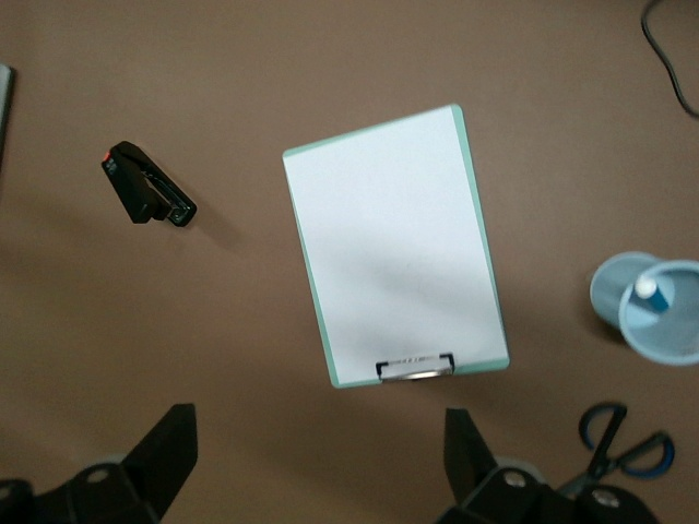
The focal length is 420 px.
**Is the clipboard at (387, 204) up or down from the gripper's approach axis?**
up

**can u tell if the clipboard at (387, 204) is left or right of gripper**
right

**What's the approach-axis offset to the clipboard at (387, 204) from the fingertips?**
about 0.353 meters

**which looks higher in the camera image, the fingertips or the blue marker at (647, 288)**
the blue marker at (647, 288)

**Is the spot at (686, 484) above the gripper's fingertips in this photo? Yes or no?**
no

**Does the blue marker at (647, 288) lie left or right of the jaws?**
right

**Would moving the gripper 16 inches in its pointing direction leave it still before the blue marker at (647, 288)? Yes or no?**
no

